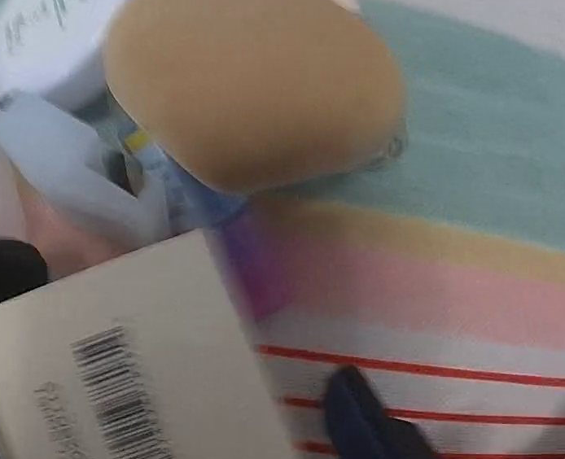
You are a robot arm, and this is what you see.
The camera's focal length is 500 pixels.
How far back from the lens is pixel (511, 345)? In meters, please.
~0.140 m
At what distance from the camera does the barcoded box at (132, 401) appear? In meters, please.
~0.076 m
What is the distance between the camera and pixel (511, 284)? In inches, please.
~5.7 in
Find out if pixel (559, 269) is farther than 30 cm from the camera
nope
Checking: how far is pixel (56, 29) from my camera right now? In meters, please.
~0.117 m
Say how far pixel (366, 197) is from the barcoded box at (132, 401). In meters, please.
~0.093 m
